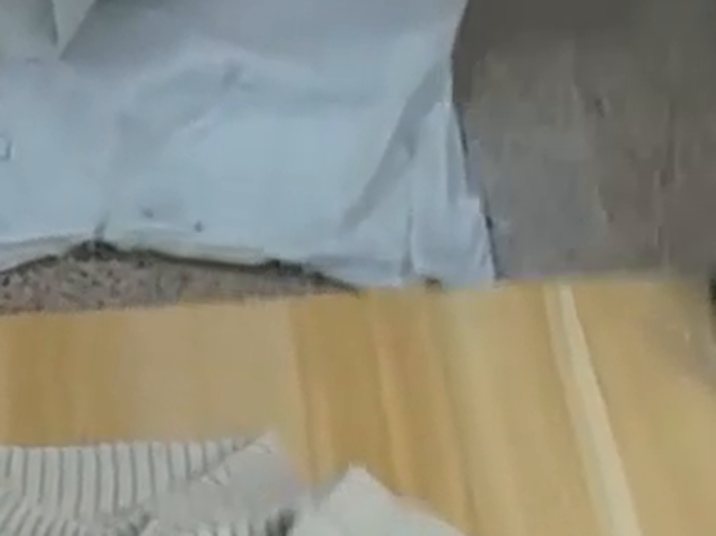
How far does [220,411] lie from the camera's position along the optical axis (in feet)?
2.440

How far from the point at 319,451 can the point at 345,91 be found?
110.2cm

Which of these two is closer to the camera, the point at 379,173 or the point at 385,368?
the point at 385,368

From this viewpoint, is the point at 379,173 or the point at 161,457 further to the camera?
the point at 379,173

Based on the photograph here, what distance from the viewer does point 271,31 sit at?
183.1 centimetres

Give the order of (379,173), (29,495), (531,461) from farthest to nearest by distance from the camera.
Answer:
(379,173) → (531,461) → (29,495)

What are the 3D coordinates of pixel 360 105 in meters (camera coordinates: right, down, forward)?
(0.002, -0.215, 1.779)

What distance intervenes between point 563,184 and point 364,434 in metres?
1.045

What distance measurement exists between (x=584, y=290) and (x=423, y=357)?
104 millimetres

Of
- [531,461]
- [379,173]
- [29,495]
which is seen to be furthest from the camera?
[379,173]

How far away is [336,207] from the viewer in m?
1.674

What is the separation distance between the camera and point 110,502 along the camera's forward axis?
0.632 meters

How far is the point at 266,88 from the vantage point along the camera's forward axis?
1791 millimetres

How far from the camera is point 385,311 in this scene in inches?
28.82

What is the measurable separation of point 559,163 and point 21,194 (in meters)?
0.687

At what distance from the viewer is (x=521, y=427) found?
0.703m

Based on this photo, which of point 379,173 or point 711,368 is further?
point 379,173

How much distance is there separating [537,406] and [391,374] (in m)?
0.080

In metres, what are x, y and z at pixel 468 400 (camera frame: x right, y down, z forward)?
(0.058, 0.070, 0.711)

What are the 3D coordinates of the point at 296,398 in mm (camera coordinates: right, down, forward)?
(-34, 72, 738)

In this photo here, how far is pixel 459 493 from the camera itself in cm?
71.8

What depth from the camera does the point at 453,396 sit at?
71.4 centimetres

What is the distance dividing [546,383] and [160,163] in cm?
106.4
